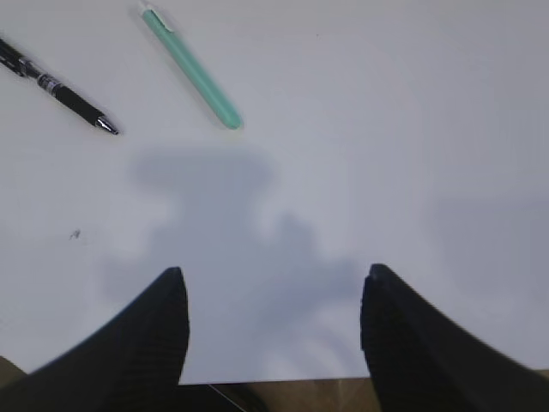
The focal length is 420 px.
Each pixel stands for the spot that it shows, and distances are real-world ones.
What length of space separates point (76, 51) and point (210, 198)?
0.521 feet

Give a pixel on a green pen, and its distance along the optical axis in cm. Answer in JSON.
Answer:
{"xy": [190, 69], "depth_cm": 30.8}

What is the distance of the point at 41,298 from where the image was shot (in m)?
0.277

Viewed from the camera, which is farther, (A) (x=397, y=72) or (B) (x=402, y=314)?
(A) (x=397, y=72)

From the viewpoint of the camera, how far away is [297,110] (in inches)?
12.22

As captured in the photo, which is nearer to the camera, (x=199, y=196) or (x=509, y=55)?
(x=199, y=196)

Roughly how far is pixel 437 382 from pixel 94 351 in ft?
0.198

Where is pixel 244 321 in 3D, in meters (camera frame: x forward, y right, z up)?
(0.271, -0.020, -0.084)

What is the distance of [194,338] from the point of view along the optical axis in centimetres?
26.8

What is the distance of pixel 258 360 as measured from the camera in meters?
0.264

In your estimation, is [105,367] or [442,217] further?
[442,217]

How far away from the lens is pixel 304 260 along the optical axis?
28.1cm

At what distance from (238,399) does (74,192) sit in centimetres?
17.7

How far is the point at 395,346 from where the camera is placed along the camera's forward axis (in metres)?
0.093

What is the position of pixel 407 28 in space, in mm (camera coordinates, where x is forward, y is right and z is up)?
(327, 101, 124)

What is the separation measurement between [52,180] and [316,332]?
0.209 m

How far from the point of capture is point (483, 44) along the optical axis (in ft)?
1.057

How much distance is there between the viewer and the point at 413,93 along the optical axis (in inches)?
12.30
